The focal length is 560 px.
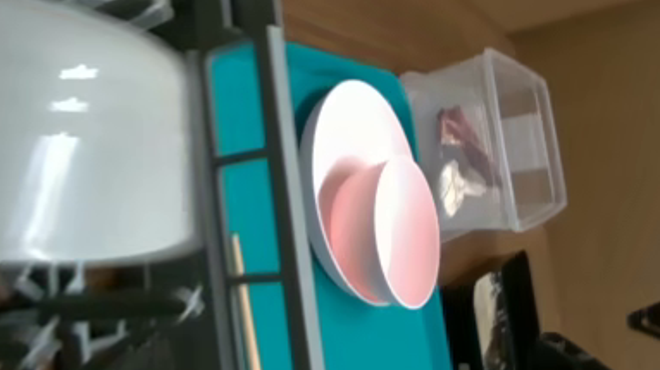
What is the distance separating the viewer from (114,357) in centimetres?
8.1

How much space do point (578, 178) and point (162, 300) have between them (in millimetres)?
1121

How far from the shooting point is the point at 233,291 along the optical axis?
0.25 m

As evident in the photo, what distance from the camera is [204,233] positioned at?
247 mm

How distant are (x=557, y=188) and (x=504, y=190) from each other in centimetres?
30.9

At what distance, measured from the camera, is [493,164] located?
1.739ft

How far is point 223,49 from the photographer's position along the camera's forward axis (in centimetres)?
25.1

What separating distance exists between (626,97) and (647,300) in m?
0.41

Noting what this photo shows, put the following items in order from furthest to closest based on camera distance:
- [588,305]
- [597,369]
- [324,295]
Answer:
[588,305]
[324,295]
[597,369]

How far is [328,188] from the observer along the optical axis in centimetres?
43.1

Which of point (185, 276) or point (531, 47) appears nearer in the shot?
point (185, 276)

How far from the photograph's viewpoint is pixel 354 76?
1.610 feet

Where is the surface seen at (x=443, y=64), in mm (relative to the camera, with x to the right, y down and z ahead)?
(152, -162, 738)

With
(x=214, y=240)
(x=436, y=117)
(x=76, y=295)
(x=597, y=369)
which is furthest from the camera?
(x=436, y=117)

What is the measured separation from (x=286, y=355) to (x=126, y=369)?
30.7cm

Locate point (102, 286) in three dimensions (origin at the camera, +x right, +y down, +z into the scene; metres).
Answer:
(-0.104, 0.046, 0.262)

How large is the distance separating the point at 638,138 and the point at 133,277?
1.09 metres

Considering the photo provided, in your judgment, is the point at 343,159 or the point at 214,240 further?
the point at 343,159

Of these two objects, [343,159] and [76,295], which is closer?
[76,295]

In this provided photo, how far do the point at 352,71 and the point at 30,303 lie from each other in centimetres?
32.6

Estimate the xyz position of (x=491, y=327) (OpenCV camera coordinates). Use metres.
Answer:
(0.210, 0.185, 0.726)

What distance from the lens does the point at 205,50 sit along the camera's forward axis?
0.25 metres

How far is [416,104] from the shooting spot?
581mm
